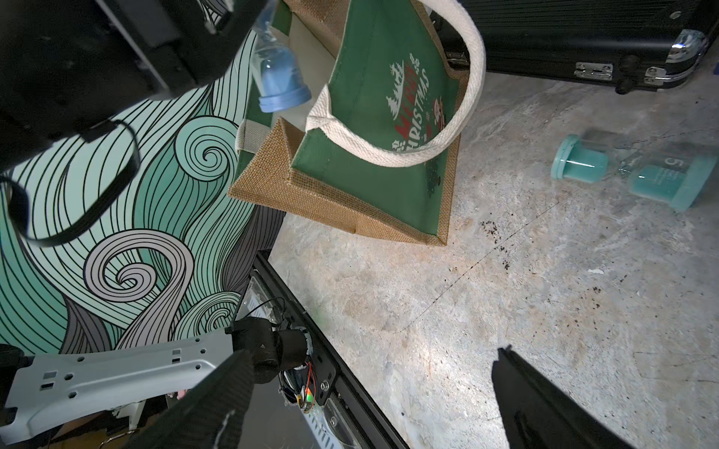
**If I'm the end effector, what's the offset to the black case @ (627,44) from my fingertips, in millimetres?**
right: 228mm, up: 120mm, forward: 203mm

